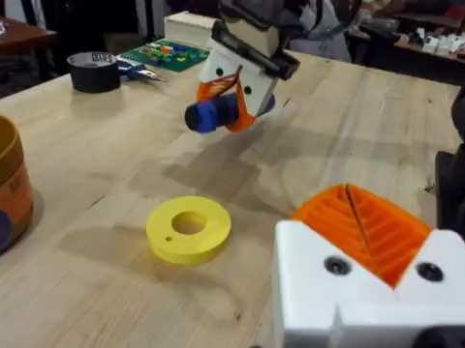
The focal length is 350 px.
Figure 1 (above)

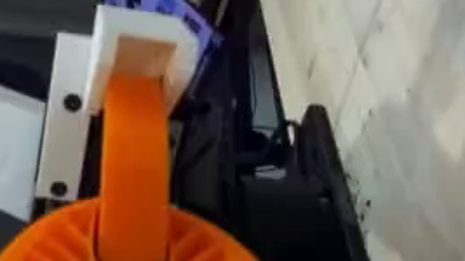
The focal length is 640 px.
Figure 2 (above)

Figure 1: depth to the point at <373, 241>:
5.1 inches
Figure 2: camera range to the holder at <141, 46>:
8.7 inches
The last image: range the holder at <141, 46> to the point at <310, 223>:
9.1 inches
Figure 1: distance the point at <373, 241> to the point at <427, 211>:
14.5 inches
